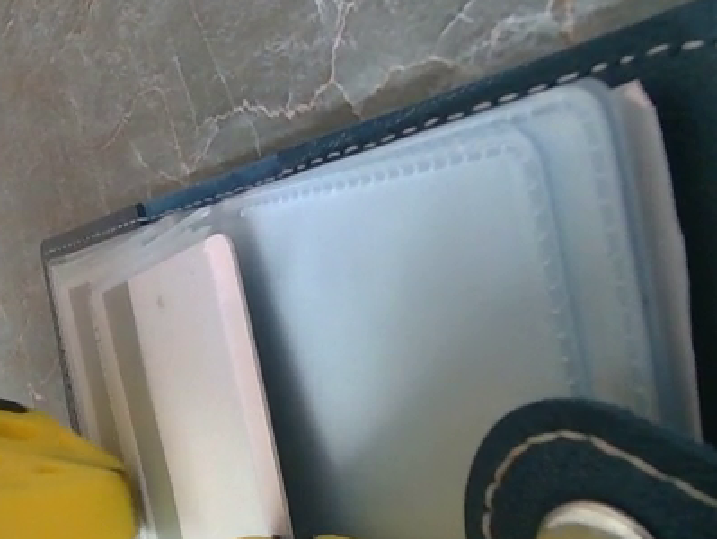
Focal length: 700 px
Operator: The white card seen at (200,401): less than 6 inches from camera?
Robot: Yes.
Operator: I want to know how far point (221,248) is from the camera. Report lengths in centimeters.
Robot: 9.3 centimeters.
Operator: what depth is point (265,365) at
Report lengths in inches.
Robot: 3.8 inches.
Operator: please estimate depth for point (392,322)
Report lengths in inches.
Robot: 3.1 inches.
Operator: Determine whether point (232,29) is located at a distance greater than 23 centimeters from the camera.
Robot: No.
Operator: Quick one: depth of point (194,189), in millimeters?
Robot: 118 millimeters.
